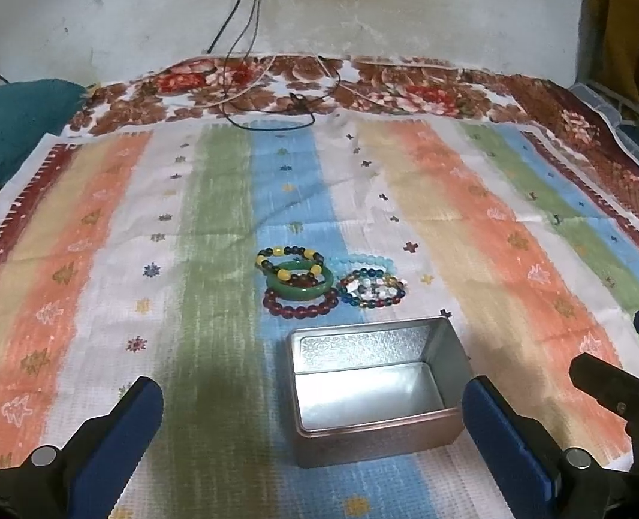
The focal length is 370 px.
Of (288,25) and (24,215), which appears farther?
(288,25)

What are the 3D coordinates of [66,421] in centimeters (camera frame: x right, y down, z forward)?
(-23.1, 14.5, 25.4)

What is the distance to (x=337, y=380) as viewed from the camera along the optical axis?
1.048 ft

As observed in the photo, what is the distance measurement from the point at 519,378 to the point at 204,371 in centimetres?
31.0

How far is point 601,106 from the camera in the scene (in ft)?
3.070

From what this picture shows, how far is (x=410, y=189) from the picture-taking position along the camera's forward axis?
0.578 metres

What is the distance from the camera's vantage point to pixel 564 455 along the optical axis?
0.063 metres

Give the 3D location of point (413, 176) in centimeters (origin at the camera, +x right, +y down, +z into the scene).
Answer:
(16.2, -14.4, 61.3)

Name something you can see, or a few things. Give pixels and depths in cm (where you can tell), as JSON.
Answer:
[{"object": "striped cloth", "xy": [486, 218], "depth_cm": 53.6}, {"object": "floral bedspread", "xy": [426, 86], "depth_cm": 92.6}, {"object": "multicolour bead bracelet", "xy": [372, 291]}, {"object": "dark red bead bracelet", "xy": [300, 311]}, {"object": "pale blue bead bracelet", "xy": [366, 262]}]

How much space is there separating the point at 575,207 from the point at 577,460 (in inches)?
28.73

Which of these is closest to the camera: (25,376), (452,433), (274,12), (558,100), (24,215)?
(452,433)

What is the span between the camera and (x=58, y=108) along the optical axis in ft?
2.341

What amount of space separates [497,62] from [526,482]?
1.328m

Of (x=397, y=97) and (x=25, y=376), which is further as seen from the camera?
(x=397, y=97)

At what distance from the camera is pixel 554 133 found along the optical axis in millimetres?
906

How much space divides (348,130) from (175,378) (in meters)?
0.599

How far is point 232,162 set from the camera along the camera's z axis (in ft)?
2.020

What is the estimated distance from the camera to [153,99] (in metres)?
0.823
